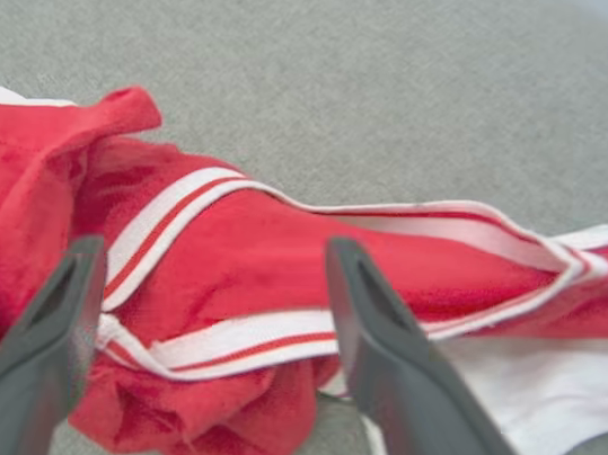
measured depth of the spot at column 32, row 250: 0.16 metres.
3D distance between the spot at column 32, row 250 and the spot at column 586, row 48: 0.32 metres.
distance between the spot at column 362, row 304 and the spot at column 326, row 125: 0.19 metres.
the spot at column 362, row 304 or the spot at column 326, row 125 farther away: The spot at column 326, row 125.
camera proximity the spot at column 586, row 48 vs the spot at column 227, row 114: The spot at column 227, row 114.
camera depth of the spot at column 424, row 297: 0.18 metres.
